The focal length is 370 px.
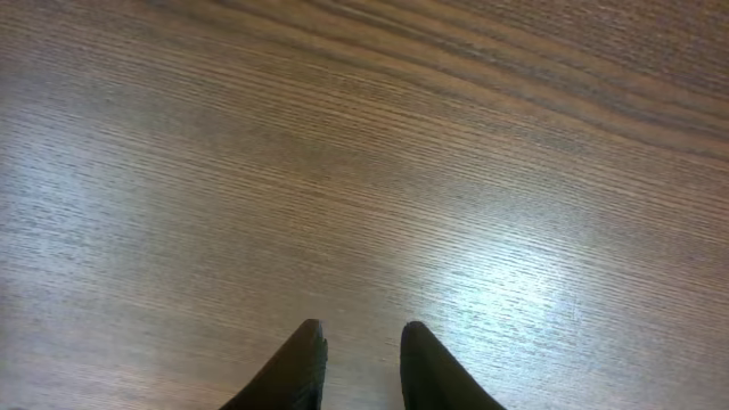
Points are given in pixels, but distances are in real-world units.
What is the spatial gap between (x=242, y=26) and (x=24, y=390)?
29.9 cm

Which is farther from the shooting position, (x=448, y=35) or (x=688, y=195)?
(x=688, y=195)

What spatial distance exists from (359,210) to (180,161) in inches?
3.90

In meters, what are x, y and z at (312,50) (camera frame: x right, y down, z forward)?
(-0.023, -0.072, 0.174)

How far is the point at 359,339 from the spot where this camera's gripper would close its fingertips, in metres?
0.153

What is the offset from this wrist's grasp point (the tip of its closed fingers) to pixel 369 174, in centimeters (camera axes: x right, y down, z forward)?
(0.5, -5.0, 10.2)

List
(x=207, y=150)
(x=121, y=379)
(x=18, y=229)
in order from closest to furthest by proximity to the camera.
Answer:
(x=207, y=150) < (x=18, y=229) < (x=121, y=379)

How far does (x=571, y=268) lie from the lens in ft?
0.705

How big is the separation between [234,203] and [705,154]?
249mm

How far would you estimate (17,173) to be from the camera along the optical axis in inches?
7.89

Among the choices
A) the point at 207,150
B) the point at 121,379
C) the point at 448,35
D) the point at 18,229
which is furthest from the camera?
the point at 121,379

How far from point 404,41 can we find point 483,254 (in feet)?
0.405

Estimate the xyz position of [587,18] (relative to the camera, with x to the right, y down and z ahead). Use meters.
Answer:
(0.103, -0.084, 0.167)

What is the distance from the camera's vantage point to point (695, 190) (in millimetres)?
196

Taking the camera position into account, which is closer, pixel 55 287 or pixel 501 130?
pixel 501 130

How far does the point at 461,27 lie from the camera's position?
16.9 centimetres

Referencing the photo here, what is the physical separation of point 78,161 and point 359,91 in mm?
156

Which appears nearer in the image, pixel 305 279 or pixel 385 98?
pixel 385 98

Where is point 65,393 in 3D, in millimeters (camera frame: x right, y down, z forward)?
(-213, 136, 263)

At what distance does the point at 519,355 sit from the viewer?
0.790ft

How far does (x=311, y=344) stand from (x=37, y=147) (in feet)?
0.684

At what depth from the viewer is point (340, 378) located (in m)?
0.251

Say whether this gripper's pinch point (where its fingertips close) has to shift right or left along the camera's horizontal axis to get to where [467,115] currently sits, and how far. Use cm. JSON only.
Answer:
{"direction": "right", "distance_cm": 5.3}

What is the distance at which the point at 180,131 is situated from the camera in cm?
19.0

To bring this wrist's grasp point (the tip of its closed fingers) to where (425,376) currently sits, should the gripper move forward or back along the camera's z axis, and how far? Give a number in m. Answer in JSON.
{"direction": "back", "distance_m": 0.028}

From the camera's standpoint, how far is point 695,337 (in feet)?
0.762

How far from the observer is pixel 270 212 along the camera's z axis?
0.206 m
